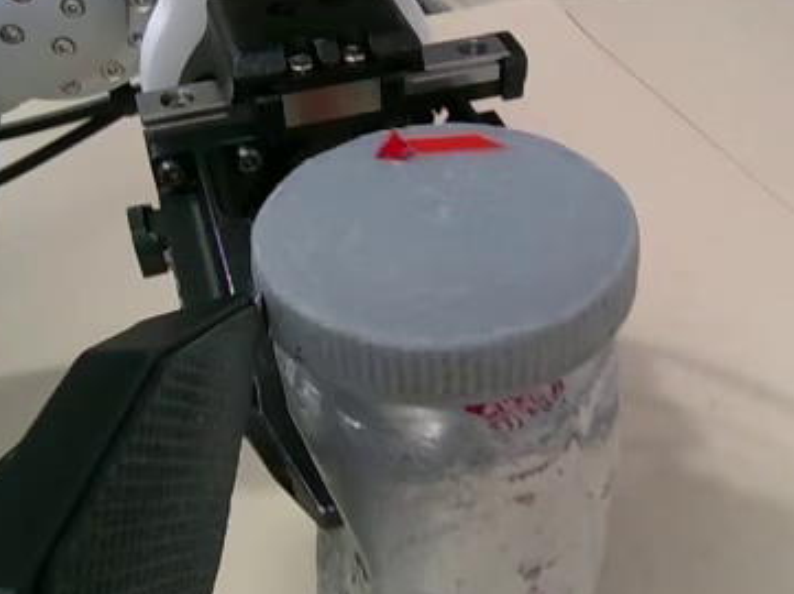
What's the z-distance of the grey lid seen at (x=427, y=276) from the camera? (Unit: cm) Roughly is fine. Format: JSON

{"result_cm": 10}

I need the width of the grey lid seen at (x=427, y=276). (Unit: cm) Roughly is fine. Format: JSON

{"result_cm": 5}

